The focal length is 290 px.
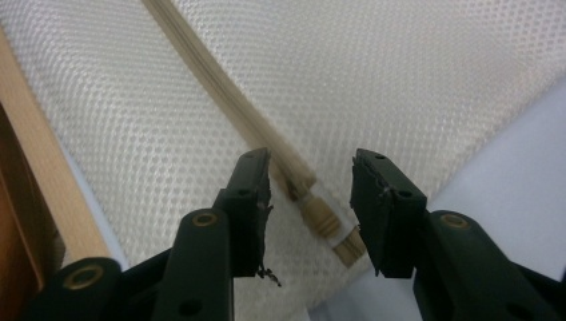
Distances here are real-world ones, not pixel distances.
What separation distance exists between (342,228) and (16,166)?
22.1cm

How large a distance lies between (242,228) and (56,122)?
13.0 cm

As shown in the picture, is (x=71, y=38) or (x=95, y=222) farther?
(x=71, y=38)

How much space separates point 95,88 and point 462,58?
197mm

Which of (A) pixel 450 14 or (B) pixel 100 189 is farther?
(A) pixel 450 14

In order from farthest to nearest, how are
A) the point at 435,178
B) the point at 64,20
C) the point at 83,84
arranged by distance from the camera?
the point at 64,20 > the point at 83,84 > the point at 435,178

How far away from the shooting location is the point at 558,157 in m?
0.15

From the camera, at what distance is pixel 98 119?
132 millimetres

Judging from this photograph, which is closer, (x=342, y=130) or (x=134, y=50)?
(x=342, y=130)

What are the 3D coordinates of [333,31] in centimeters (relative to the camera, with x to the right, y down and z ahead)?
(2.9, -7.3, 16.4)

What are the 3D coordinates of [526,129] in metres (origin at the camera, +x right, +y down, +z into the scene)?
(0.130, -0.016, 0.153)

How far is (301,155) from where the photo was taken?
0.388ft

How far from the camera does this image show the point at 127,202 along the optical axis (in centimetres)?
11.3

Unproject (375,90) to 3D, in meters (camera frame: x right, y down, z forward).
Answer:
(0.048, -0.036, 0.149)

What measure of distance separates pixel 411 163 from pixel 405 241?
0.06 metres

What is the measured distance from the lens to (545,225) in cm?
13.6

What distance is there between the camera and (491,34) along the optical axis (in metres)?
0.17

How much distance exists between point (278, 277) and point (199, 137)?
0.06m

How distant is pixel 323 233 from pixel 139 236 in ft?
0.22

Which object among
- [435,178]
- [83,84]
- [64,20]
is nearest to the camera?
[435,178]

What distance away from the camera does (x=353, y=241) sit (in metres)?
0.10

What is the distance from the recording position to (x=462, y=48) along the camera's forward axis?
169mm

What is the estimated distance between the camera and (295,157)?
0.386 feet
